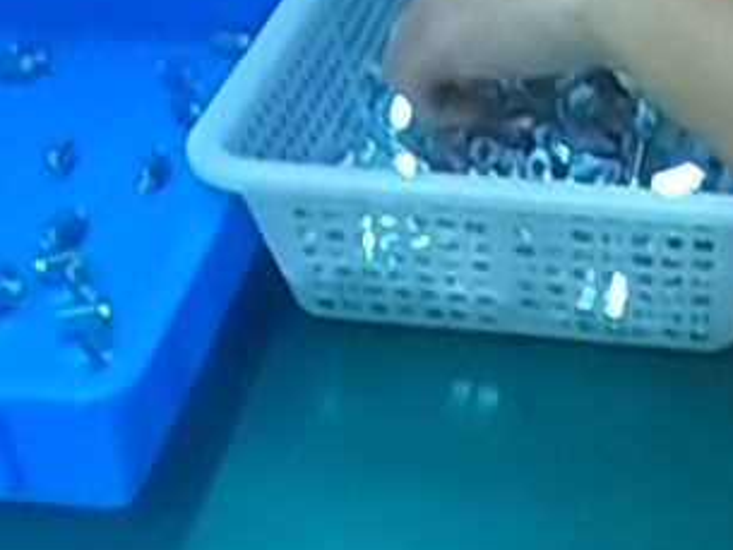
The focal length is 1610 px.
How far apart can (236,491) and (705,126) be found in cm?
20.6

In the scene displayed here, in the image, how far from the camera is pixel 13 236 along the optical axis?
2.243ft

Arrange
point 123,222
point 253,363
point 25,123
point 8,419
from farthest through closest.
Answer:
point 25,123 > point 123,222 > point 253,363 > point 8,419

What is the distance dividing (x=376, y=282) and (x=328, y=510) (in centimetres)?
9.8

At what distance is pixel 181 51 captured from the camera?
0.808 metres

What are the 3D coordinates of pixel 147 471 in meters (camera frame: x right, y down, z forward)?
(-0.074, 0.067, 0.554)

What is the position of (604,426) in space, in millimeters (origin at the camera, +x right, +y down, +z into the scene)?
(84, 54, 564)

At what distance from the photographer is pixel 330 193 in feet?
1.922

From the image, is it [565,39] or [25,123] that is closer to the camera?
[565,39]

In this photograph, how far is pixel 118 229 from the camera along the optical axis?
685mm

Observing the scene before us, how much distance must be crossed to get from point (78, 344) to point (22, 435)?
0.090 metres

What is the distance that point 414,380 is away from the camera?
23.98 inches

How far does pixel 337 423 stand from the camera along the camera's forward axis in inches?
23.14

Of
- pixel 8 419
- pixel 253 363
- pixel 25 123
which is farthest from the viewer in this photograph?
pixel 25 123

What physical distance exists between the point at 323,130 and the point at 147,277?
0.317 feet

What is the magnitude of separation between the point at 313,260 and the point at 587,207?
11.5cm

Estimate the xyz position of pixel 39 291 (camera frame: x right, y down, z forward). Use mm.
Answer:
(-128, 7, 650)

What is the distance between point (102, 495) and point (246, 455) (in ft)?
0.188

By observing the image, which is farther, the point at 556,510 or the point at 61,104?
the point at 61,104

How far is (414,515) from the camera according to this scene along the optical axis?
0.551 m

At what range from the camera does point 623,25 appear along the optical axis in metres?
0.545

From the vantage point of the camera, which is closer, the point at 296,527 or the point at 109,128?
the point at 296,527

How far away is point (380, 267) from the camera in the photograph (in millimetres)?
603
